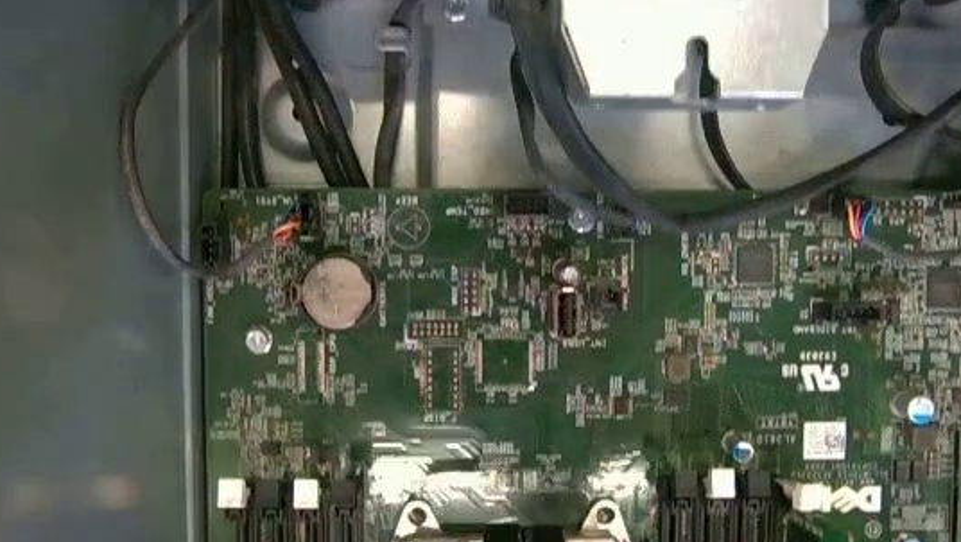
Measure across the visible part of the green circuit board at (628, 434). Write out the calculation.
Physical size ≈ 22.5 cm
Opposite edges: (207, 422), (956, 444)
Apparent size = √((956 - 207)² + (444 - 422)²) = 749 px
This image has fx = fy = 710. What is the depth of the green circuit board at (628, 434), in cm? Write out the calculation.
Distance from the camera = focal length · physical size / apparent size = 710 · 22.5 / 749 = 21.3 cm
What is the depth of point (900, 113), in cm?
19.6
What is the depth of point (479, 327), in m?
0.209
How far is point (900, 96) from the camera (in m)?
0.222
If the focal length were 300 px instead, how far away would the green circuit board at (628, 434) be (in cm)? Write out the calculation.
Distance from the camera = focal length · physical size / apparent size = 300 · 22.5 / 749 = 9.0 cm
